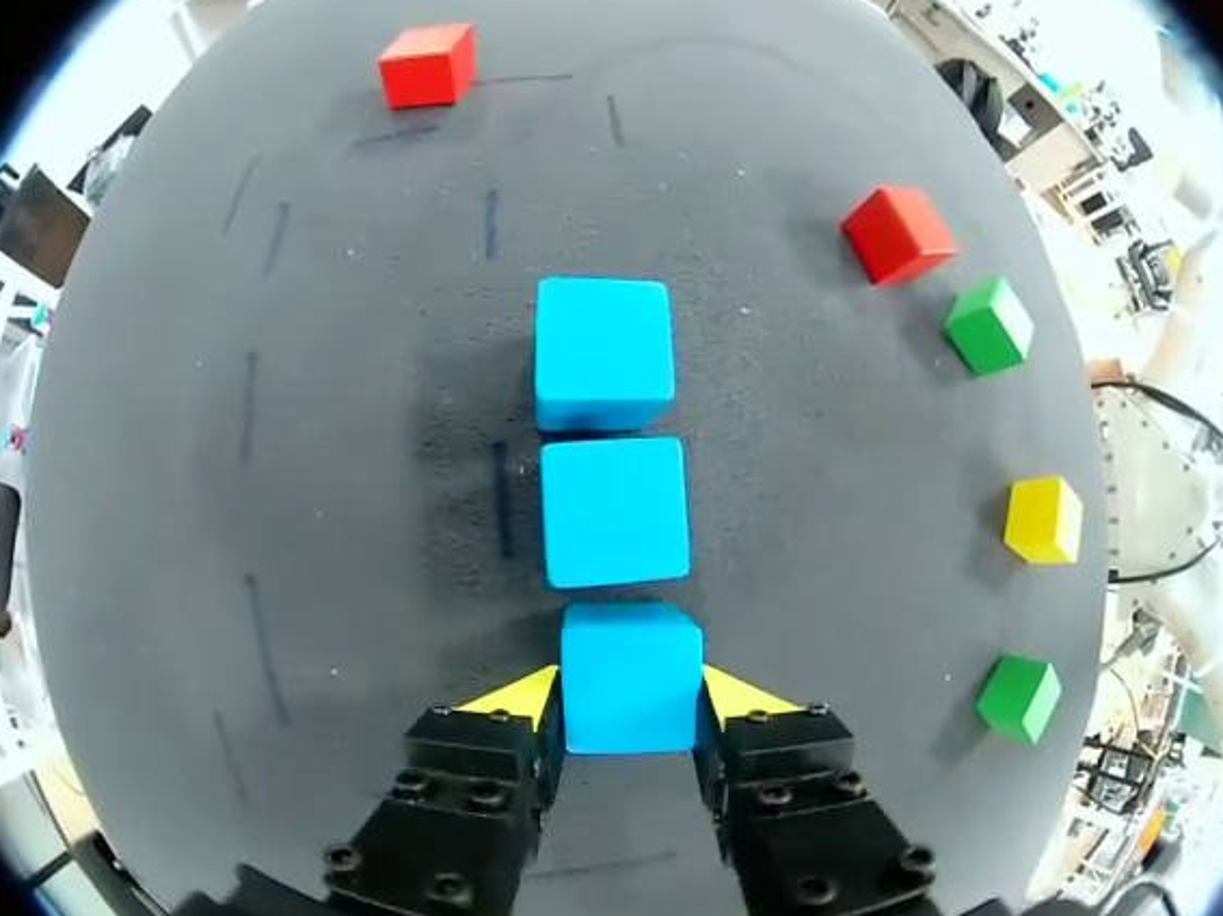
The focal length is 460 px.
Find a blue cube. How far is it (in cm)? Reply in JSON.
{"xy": [603, 340], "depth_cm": 9.4}
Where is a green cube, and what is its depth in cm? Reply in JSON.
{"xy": [988, 327], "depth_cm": 13.2}
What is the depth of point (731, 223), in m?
0.14
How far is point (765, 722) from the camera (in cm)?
7.5
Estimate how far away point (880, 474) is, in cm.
14.0
